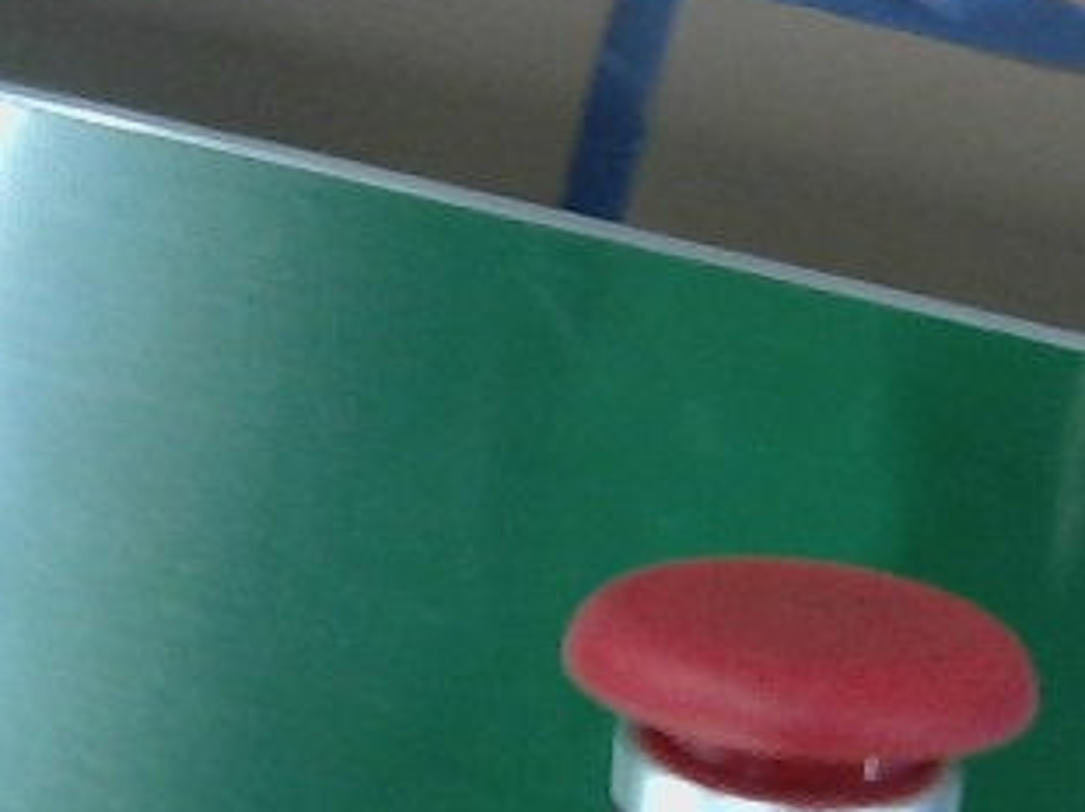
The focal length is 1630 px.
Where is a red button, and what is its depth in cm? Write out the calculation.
Location: (796, 684)
Edge pixels: (575, 620), (1033, 707)
Size in pixels = √((1033 − 575)² + (707 − 620)²) = 466 px
Real size ≈ 4.2 cm
Depth = focal length × real size ÷ size in pixels = 1630 × 4.2 ÷ 466 = 14.7 cm
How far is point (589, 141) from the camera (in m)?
0.250
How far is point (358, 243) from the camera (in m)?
0.184
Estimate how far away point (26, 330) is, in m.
0.189
